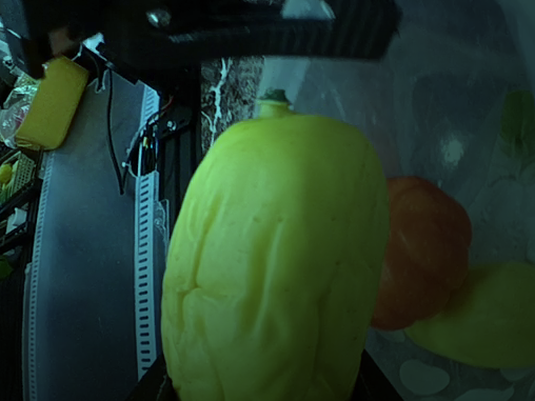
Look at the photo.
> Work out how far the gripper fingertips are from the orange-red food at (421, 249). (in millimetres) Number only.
90
